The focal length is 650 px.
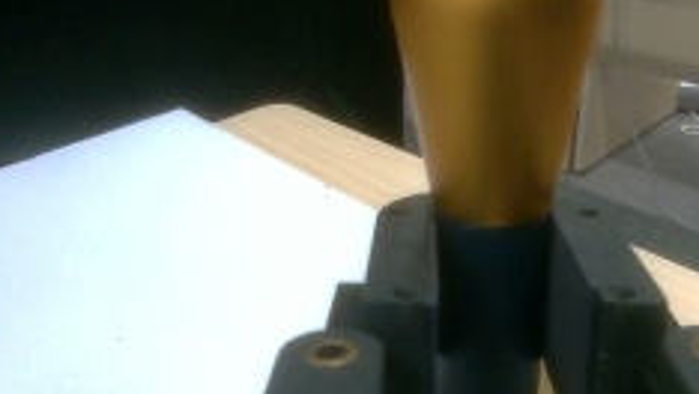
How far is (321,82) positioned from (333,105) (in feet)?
0.190

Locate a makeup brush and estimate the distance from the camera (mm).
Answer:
(494, 73), 76 mm

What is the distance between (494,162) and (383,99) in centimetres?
127.4

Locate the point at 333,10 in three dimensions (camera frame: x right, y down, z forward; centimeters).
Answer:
(-2.8, -37.8, 133.5)

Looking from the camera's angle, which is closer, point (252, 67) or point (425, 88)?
point (425, 88)

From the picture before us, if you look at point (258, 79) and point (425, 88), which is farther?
point (258, 79)

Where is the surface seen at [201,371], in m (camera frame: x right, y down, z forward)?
(-0.065, 0.079, 0.302)

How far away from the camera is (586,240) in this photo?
0.270 ft

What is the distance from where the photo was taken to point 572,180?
175.0cm

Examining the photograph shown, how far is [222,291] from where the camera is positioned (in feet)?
1.154

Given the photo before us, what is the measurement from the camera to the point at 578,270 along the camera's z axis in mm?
77

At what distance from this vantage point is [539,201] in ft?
0.282

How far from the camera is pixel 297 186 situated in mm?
440

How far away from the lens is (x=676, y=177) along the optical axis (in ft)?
5.657

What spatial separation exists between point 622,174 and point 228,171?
1.553m

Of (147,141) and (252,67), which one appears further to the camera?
(252,67)

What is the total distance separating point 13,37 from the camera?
0.980m
